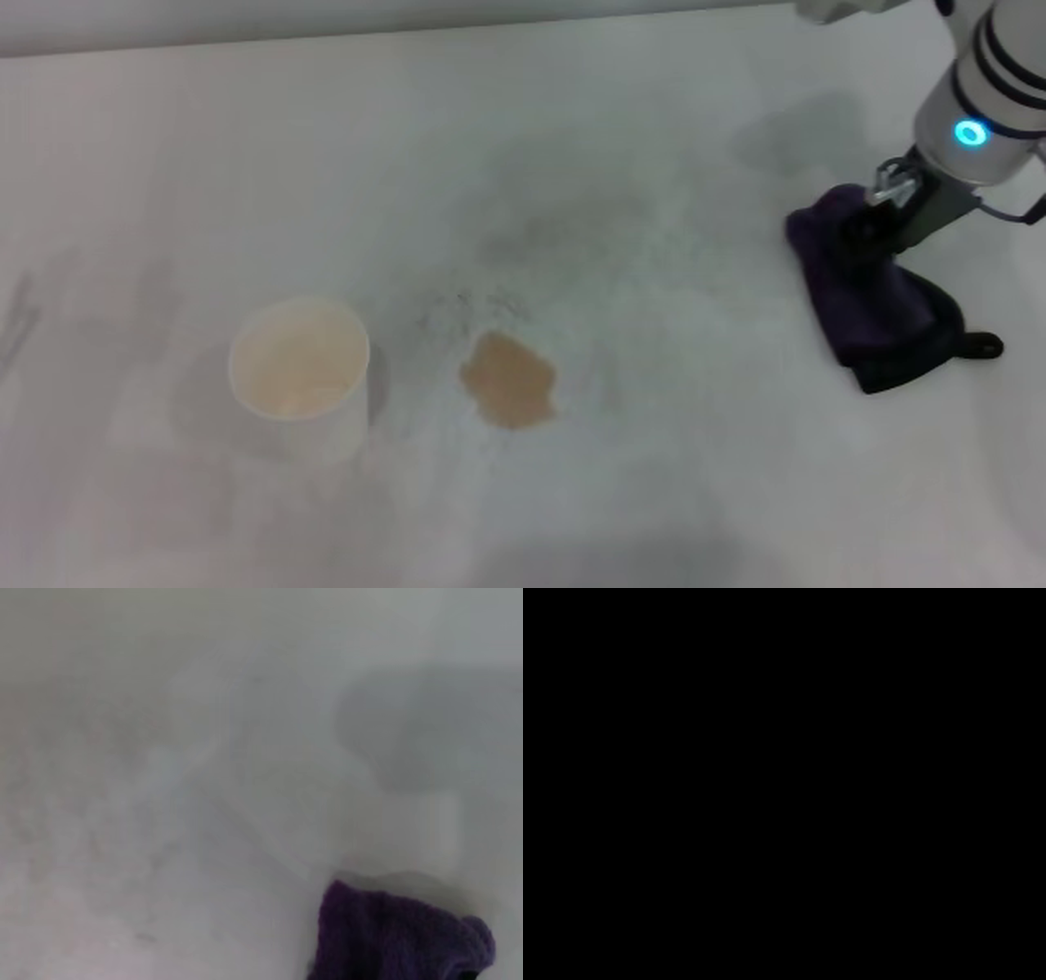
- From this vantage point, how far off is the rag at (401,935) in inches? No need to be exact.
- 8 inches
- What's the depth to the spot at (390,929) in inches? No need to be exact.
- 8 inches
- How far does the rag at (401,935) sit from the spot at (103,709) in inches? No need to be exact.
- 6 inches
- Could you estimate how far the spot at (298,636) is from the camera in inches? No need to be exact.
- 9 inches
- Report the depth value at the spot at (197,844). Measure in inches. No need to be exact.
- 8 inches
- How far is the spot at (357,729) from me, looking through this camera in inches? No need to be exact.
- 9 inches
